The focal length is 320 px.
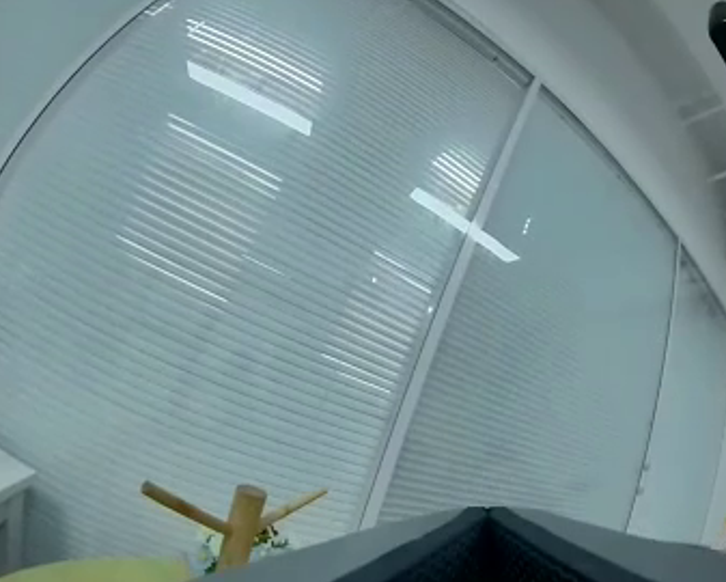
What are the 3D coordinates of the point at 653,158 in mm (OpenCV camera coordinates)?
(1374, -765, 1188)

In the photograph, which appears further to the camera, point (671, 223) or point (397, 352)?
point (671, 223)

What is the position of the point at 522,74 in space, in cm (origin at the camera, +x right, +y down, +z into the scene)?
(51.3, -83.2, 102.9)

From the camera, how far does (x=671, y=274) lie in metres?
1.069

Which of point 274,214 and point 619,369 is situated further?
point 619,369

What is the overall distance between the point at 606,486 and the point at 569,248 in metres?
0.866

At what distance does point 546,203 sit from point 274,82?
839mm

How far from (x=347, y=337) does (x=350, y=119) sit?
1.770ft

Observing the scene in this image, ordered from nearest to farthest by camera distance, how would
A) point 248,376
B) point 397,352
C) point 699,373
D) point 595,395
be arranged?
point 248,376 → point 397,352 → point 595,395 → point 699,373

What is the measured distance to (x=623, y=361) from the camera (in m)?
0.894

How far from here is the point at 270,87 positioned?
79.6cm

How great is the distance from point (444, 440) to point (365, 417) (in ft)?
0.677

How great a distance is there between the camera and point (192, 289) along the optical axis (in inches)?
26.72

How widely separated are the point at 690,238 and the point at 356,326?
1.817 metres

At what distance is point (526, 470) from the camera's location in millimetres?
735

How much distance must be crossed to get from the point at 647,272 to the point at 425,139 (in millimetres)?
1047

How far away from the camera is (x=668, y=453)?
2.861 feet

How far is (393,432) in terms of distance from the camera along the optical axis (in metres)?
0.678

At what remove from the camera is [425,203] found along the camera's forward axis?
832 mm

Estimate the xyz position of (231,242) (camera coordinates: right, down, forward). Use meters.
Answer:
(-0.273, -0.103, 0.714)

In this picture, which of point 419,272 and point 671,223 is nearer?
point 419,272

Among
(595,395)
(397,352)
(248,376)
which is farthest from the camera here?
(595,395)

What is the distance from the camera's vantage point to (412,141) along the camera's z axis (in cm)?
86.1
